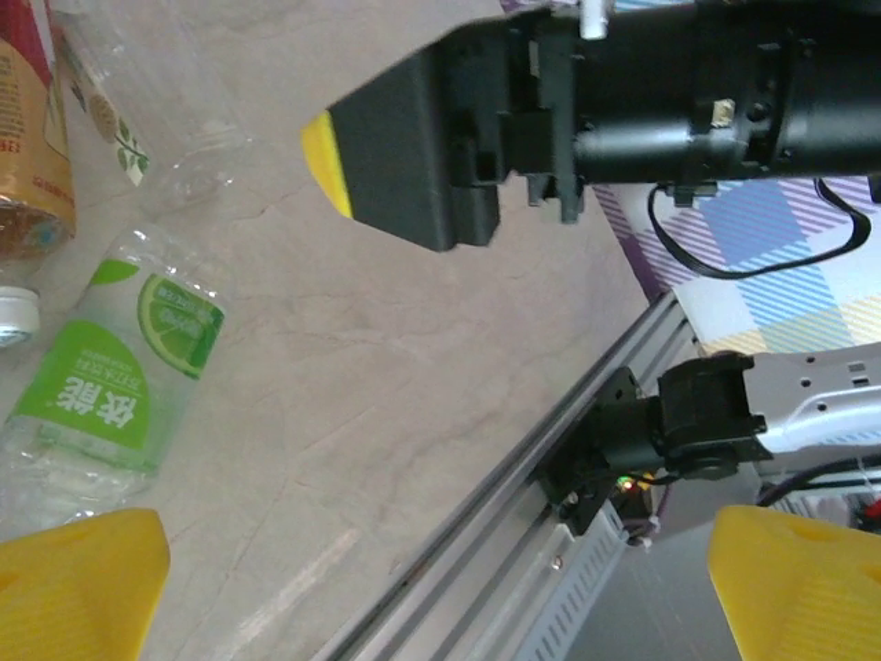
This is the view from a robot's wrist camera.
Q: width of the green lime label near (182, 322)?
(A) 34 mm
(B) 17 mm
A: (A) 34 mm
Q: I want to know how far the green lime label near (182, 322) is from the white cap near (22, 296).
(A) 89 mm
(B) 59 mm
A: (B) 59 mm
